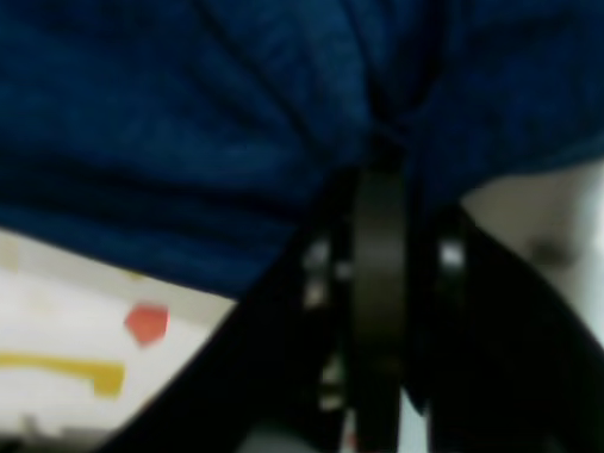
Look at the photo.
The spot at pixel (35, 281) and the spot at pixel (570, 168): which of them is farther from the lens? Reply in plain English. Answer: Looks like the spot at pixel (35, 281).
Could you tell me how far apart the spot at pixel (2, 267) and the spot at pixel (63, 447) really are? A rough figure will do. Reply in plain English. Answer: Looks like 4 cm.
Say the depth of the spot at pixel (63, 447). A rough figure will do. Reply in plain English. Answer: Approximately 15 cm.
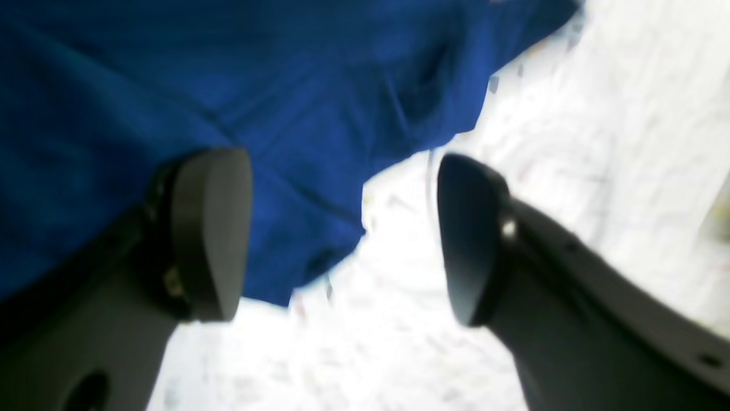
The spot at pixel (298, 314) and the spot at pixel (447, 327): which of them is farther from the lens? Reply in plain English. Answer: Looks like the spot at pixel (447, 327).
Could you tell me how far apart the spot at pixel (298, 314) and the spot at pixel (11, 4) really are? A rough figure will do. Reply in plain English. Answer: Looks like 21 cm.
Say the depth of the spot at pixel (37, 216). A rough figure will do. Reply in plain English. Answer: Approximately 18 cm.
